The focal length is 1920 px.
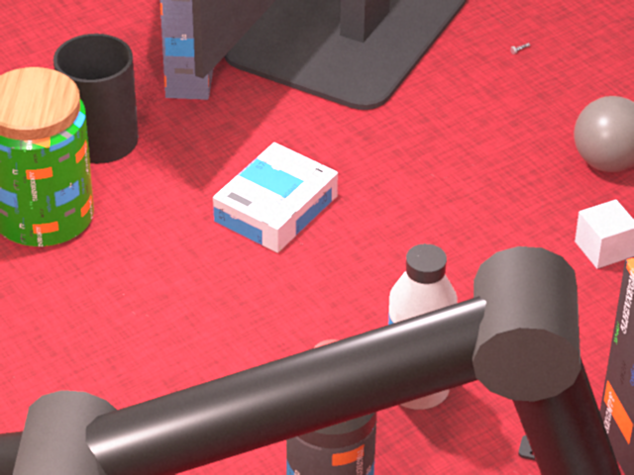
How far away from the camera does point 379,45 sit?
5.952ft

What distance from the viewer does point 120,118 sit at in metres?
1.68

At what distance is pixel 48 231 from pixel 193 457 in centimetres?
56.5

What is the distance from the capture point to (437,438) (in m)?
1.47

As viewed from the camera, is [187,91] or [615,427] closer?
[615,427]

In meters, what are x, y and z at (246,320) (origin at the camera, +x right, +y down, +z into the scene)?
(-0.058, 0.067, 1.562)

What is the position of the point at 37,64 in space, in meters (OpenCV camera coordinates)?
(-0.262, -0.162, 1.803)

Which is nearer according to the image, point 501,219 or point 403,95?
point 501,219

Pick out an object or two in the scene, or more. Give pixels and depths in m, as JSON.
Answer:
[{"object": "box", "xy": [275, 197], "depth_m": 1.628}, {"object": "jar", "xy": [43, 158], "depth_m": 1.550}]

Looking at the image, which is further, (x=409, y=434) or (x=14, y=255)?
(x=14, y=255)

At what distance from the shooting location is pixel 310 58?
1.80 metres

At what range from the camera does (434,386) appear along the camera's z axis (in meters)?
1.07

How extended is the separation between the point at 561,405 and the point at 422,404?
40.0 centimetres

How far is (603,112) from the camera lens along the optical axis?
166.1 cm

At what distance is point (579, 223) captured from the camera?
1.62m

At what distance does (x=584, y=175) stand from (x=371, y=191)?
190 mm

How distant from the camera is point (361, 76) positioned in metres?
1.78

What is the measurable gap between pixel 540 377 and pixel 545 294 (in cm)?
4.7
